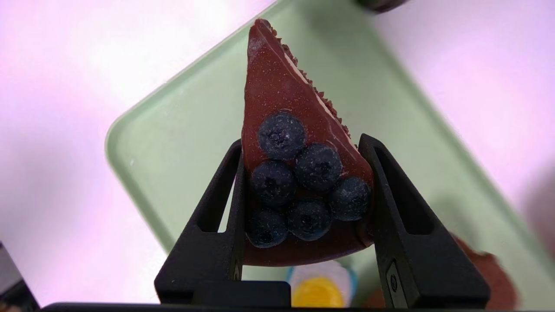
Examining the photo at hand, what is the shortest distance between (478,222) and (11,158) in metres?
0.45

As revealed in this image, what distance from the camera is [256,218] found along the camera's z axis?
11.0cm

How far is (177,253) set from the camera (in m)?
0.08

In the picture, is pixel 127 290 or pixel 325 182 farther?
pixel 127 290

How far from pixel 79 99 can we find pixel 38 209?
11.6 centimetres

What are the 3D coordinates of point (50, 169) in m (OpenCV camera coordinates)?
(-0.229, 0.012, 0.278)

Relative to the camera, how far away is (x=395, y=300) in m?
0.08

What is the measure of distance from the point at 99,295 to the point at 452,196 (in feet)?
1.12

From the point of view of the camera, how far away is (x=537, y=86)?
25.0cm

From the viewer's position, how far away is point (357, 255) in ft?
0.82

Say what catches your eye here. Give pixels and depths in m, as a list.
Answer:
- duck toy [318,292]: 0.203 m

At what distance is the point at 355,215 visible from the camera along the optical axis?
0.350 ft

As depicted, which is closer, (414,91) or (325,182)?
(325,182)

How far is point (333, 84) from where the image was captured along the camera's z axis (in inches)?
10.26

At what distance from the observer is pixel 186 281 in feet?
0.23

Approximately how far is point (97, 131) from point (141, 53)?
8.9 centimetres

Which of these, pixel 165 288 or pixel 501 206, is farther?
pixel 501 206

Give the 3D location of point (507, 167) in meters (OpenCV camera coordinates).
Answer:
(0.202, 0.008, 0.248)
